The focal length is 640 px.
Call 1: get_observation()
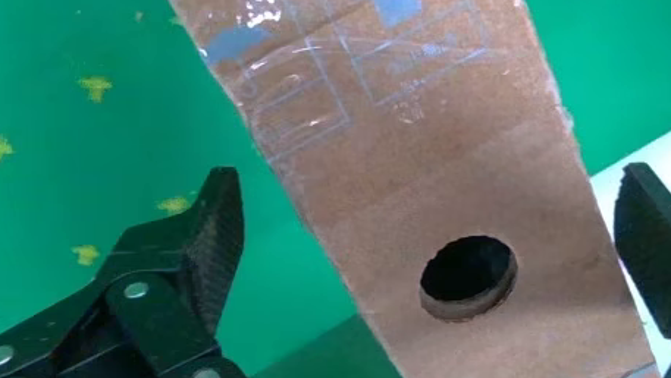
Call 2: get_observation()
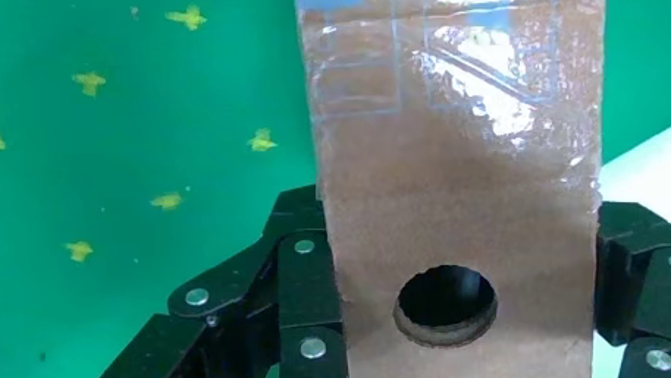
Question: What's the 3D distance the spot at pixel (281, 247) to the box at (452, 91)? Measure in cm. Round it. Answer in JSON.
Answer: {"result_cm": 5}

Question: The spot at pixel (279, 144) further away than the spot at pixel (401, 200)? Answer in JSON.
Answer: {"result": true}

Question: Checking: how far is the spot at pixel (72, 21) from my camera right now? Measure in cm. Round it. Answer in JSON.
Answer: {"result_cm": 29}

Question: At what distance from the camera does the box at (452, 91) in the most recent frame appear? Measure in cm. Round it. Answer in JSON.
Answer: {"result_cm": 11}

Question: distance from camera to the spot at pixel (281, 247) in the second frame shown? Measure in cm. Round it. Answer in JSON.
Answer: {"result_cm": 13}

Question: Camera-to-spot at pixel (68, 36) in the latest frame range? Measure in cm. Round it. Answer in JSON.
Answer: {"result_cm": 29}

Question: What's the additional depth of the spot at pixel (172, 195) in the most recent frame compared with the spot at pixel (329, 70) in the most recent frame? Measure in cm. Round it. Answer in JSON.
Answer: {"result_cm": 23}

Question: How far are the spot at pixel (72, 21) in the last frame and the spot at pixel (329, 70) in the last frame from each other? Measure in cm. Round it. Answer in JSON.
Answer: {"result_cm": 22}

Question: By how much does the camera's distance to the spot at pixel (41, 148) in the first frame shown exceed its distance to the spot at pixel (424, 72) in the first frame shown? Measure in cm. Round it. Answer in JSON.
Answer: {"result_cm": 21}

